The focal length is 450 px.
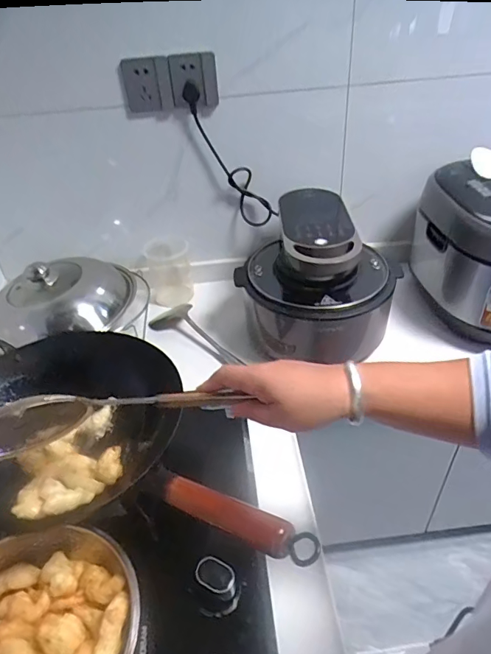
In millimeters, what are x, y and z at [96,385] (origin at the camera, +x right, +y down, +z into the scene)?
(-229, 90, 688)

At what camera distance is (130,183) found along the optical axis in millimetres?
1065

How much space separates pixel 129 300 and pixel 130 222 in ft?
0.974

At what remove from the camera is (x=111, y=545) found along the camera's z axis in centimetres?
53.3

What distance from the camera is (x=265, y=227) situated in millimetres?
1020

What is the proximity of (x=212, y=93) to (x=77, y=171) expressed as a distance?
0.418 meters

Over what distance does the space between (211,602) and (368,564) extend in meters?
0.962

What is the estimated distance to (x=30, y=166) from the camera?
1091 millimetres

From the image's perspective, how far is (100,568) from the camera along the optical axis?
52.5 cm

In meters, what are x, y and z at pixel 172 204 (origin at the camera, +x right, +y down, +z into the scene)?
(-0.176, -0.294, 1.073)

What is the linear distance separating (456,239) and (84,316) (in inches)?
28.37

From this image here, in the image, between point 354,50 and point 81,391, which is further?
point 354,50

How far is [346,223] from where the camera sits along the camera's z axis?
2.720ft

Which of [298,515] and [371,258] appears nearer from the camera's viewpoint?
[298,515]

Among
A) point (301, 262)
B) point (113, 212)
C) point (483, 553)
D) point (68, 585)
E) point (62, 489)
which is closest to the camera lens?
point (68, 585)

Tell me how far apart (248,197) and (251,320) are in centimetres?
28.0

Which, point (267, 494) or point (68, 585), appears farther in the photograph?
point (267, 494)

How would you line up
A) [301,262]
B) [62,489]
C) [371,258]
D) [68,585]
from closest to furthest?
[68,585] → [62,489] → [301,262] → [371,258]

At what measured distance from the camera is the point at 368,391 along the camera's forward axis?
0.388m

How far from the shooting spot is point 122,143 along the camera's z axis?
97.7cm

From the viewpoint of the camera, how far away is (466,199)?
0.790m

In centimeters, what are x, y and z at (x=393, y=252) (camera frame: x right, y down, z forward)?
(37.1, -18.6, 112.4)

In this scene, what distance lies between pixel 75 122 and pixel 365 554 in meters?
1.398
